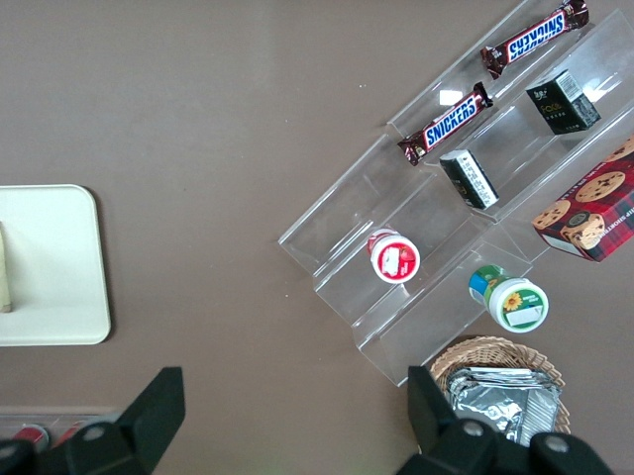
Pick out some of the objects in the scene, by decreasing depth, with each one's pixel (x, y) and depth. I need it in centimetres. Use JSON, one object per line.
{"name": "wicker basket", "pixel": [491, 351], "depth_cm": 61.6}
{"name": "clear plastic organizer", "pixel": [396, 328], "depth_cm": 54.4}
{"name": "chocolate bar", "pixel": [418, 143], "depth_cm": 50.2}
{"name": "red and white cup", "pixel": [394, 258], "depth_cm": 41.1}
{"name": "white cup with sunflower", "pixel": [518, 305], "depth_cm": 37.3}

